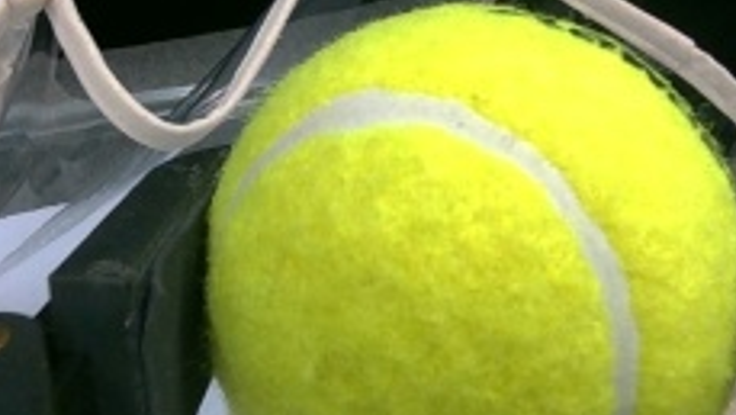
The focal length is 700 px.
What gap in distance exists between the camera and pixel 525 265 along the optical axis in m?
0.063

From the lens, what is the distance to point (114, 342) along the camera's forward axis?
2.76 inches

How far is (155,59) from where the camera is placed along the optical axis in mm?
1233

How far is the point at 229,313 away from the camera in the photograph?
0.078m

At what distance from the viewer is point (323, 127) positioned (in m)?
0.070

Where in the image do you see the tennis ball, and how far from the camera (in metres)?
[480,265], 0.063 metres

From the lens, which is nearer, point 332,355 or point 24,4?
point 332,355

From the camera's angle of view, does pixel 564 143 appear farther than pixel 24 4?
No

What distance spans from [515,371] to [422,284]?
0.012m

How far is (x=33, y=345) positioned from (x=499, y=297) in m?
0.042

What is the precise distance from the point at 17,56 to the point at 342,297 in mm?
181

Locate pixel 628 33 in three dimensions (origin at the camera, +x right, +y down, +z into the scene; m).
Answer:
(0.093, -0.062, 0.241)

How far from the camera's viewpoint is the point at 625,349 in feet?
0.215

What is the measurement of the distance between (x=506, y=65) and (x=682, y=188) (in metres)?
0.021

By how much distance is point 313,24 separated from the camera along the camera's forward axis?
0.786ft

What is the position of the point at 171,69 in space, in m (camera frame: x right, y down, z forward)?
(-0.340, -0.242, 1.221)

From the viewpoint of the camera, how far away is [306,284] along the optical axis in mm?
70
